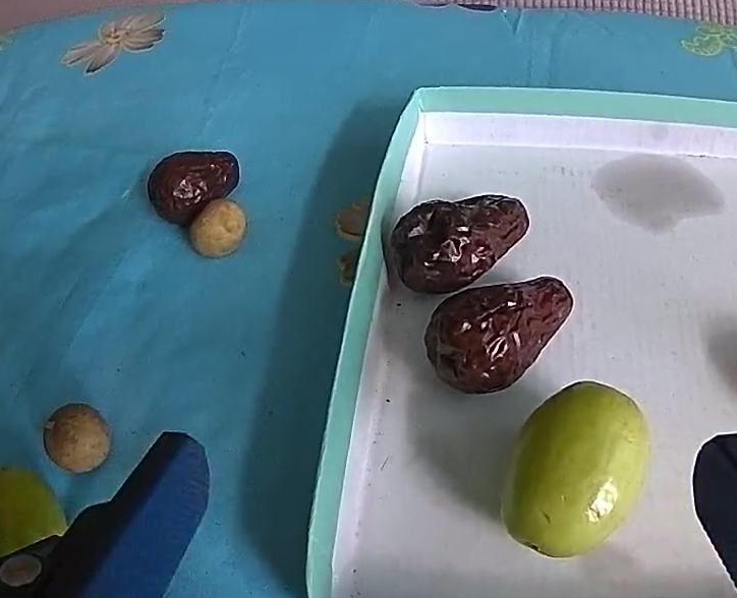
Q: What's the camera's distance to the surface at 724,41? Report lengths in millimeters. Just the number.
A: 316
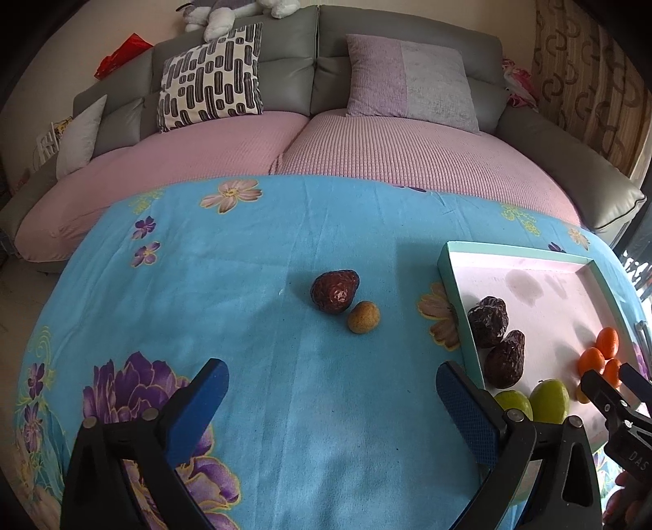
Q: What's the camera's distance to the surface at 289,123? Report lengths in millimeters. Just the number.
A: 610
